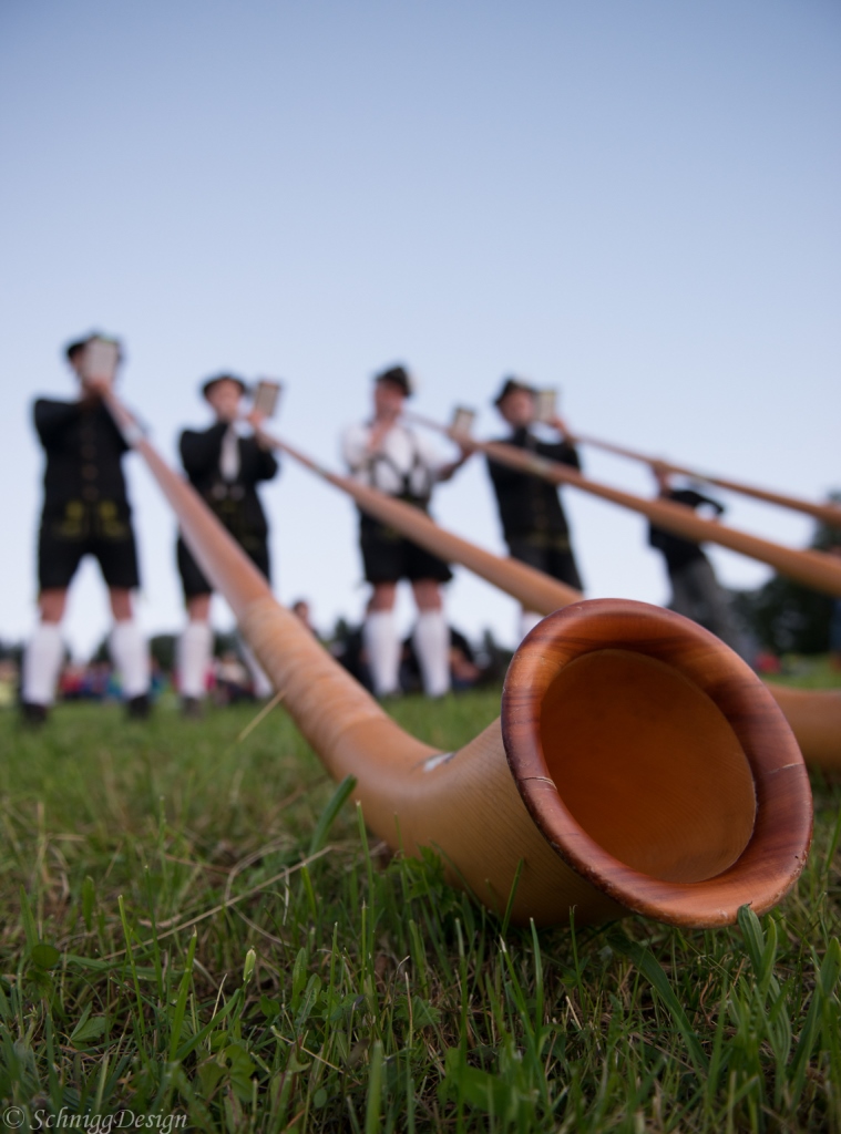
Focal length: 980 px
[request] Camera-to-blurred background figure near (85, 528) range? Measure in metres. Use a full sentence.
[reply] Seen from the camera, the blurred background figure near (85, 528) lies at a depth of 4.14 metres.
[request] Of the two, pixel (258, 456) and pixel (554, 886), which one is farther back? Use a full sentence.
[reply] Given pixel (258, 456) and pixel (554, 886), the farther one from the lens is pixel (258, 456).
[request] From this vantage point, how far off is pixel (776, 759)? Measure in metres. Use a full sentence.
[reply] From where the picture was taken, pixel (776, 759) is about 1.52 metres away.
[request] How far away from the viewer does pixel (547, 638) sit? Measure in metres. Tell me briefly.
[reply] The camera sees pixel (547, 638) at a depth of 1.51 metres.
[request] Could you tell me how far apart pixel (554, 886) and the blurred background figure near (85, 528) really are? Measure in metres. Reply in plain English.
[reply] Straight-line distance, pixel (554, 886) to the blurred background figure near (85, 528): 3.15 metres.
